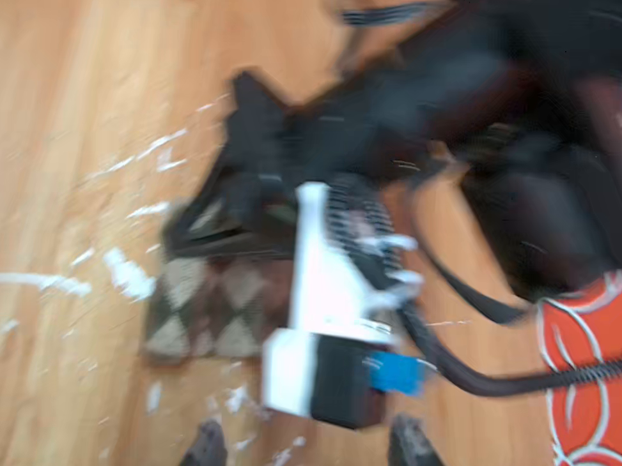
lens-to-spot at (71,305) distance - 23.5 cm
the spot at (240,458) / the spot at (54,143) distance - 21.4 cm
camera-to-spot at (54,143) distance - 23.9 cm
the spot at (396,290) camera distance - 17.3 cm
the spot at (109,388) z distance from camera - 24.3 cm
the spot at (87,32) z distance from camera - 26.0 cm
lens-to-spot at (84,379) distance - 23.5 cm
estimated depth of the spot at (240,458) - 29.0 cm
